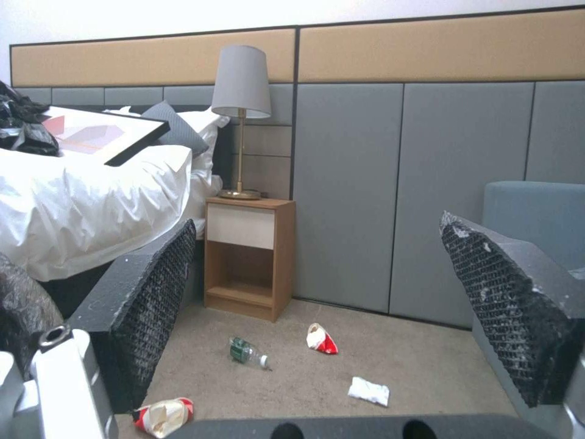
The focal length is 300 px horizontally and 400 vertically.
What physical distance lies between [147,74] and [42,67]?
886 millimetres

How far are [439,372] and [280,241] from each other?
75.3 centimetres

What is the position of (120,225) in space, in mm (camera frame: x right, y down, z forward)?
(-552, 12, 937)

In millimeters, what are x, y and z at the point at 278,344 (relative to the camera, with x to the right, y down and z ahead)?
(-61, 379, 1207)

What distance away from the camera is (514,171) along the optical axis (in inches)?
52.14

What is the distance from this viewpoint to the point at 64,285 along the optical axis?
2.745 ft

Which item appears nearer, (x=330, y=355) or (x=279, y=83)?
(x=330, y=355)

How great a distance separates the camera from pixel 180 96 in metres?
1.777

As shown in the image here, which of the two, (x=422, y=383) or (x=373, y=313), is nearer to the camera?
(x=422, y=383)

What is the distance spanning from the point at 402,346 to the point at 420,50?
1037 mm

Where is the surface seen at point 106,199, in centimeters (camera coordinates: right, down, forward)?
(-57.9, -4.8, 90.8)

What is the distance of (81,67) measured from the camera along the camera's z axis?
1.971m

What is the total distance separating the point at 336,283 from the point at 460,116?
2.790ft

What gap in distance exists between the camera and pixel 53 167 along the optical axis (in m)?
0.824

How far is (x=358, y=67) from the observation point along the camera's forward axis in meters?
1.503

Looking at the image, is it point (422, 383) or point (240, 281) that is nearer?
point (422, 383)

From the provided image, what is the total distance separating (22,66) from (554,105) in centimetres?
322.3

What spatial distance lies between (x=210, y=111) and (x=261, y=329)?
91.1 cm

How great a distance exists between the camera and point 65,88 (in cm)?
200.5

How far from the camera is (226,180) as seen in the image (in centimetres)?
167.1

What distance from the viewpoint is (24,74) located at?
2.107 metres
